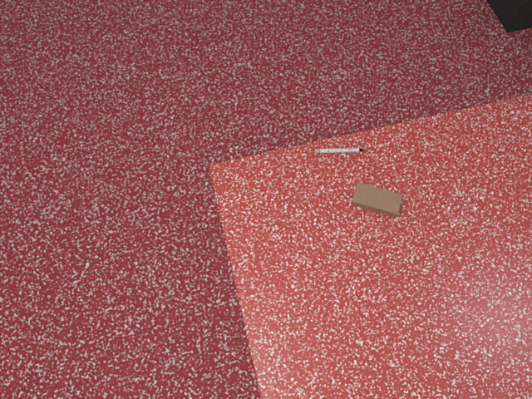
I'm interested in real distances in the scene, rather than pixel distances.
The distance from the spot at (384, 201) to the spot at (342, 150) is 0.14 m.
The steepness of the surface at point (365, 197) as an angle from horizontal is 0 degrees.
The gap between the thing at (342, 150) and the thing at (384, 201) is 0.08 m.
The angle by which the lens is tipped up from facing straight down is 28 degrees.
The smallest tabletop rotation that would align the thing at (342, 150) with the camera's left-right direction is 1 degree.
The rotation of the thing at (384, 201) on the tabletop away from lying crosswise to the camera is 19 degrees.
